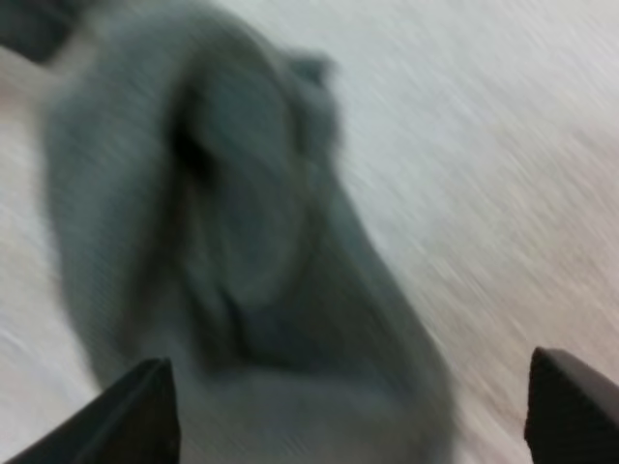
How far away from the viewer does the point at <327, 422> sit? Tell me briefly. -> About 25.2 cm.
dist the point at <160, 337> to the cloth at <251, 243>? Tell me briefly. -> Approximately 5.7 cm.
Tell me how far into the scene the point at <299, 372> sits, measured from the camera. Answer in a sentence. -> It's 25.8 cm away.
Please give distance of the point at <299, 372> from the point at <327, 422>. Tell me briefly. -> Best guess: 2.4 cm.
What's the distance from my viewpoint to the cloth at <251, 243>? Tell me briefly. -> Approximately 26.4 cm.
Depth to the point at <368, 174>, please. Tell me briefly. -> 28.2 cm or so.
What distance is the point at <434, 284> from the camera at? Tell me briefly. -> About 27.3 cm.
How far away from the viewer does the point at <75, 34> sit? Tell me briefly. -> 29.2 cm.
